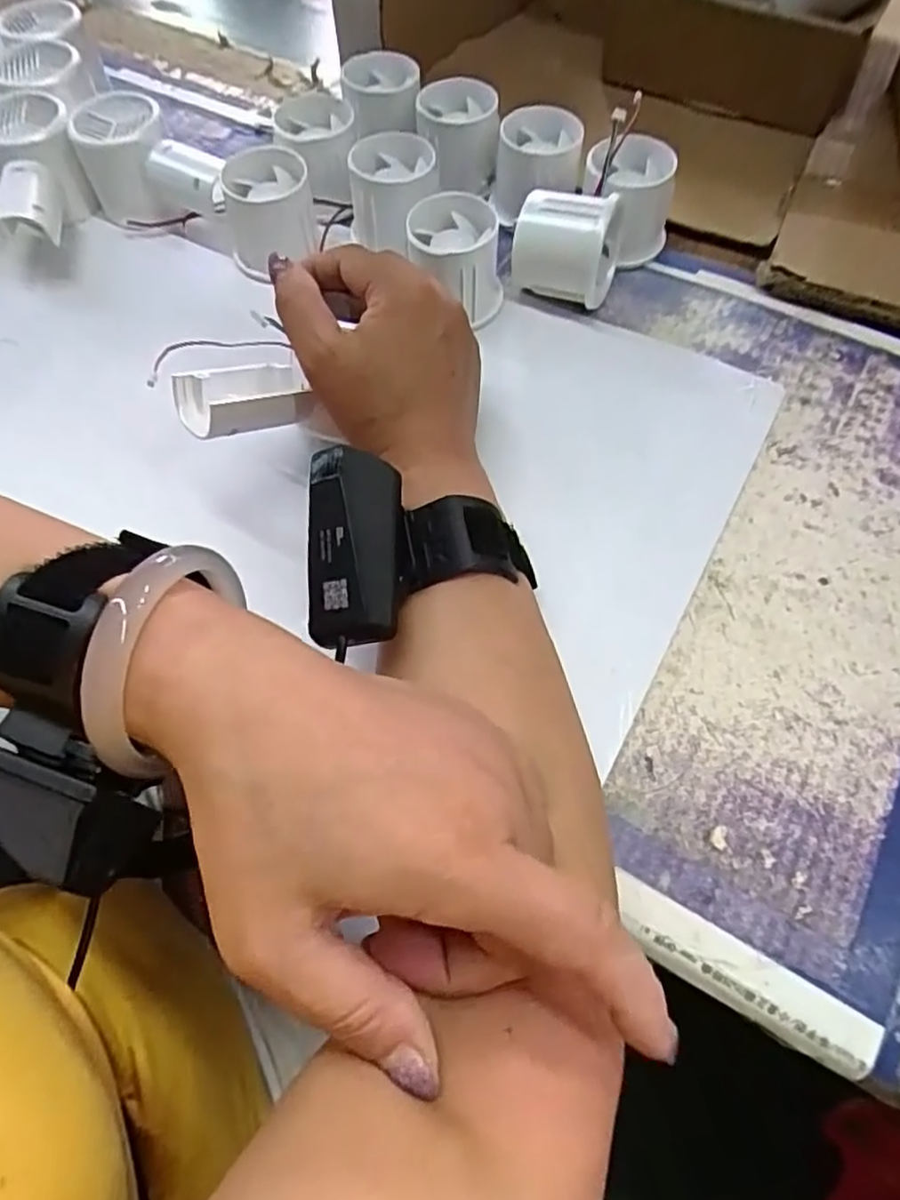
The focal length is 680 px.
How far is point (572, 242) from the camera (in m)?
0.371
